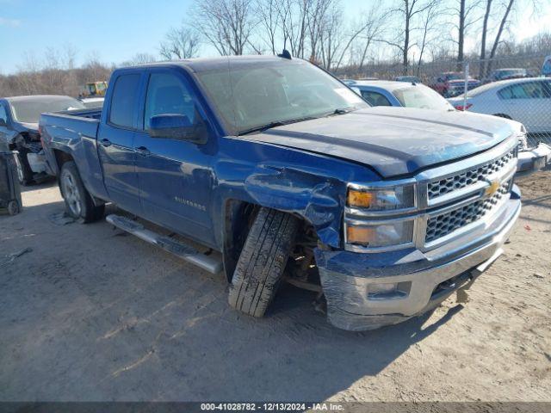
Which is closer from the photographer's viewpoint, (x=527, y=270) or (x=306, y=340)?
(x=306, y=340)

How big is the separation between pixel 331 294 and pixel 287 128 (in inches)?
51.8

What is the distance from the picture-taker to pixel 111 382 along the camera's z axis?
2.76 m

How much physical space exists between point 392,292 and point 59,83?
43.0 meters

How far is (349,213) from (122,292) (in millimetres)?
2500

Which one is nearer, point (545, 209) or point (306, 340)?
point (306, 340)

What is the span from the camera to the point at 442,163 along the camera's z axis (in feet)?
8.30

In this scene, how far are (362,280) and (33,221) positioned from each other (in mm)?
5738

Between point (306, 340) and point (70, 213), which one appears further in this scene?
point (70, 213)

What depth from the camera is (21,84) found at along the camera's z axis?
123 ft

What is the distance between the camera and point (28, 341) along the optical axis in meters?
3.31

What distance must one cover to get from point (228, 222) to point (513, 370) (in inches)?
82.5

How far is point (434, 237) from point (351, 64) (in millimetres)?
33952

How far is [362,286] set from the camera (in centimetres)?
245

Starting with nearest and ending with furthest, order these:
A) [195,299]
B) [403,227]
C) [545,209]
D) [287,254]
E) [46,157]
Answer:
[403,227] → [287,254] → [195,299] → [545,209] → [46,157]

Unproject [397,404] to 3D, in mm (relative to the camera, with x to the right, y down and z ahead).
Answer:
(685, 1115, 2422)

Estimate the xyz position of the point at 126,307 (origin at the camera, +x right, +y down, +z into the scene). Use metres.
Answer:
(-1.27, 0.86, 3.67)

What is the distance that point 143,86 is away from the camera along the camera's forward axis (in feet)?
13.6

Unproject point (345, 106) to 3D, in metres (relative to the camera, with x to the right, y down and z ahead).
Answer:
(0.65, -0.93, 4.01)

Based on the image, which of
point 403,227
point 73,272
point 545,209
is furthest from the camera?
point 545,209

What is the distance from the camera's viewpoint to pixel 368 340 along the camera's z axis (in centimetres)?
302

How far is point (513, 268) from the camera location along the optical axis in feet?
12.7

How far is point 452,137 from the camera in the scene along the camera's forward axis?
2.80 meters
